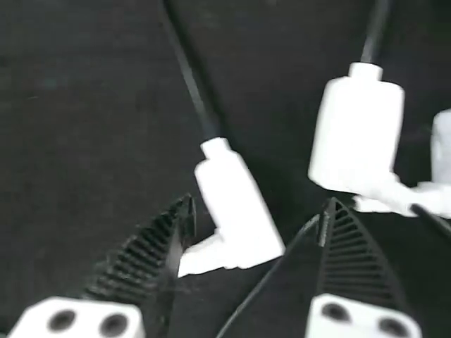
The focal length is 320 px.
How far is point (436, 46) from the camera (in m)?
0.157
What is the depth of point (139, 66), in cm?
14.8
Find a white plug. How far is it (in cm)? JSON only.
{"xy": [246, 241], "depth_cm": 14.4}
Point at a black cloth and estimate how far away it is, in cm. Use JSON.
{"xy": [101, 137], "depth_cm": 15.3}
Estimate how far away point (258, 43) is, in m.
0.147
